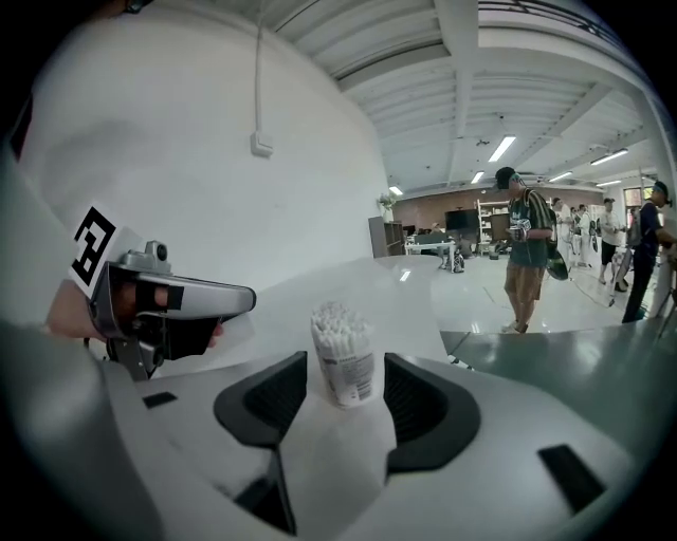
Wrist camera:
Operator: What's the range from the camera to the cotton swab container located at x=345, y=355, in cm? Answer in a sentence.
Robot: In camera coordinates, the cotton swab container located at x=345, y=355 has a depth of 10.7 cm.
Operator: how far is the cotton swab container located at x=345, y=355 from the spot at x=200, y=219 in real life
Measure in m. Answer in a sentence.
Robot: In the real scene, the spot at x=200, y=219 and the cotton swab container located at x=345, y=355 are separated by 0.550 m, point to point.
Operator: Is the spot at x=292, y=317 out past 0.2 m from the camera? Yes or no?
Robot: yes
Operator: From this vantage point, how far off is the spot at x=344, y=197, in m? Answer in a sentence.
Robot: In this image, the depth of the spot at x=344, y=197 is roughly 1.059 m.
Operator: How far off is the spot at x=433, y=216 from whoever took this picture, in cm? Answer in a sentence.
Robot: From the lens, the spot at x=433, y=216 is about 440.8 cm away.
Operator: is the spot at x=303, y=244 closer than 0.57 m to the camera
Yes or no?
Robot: no
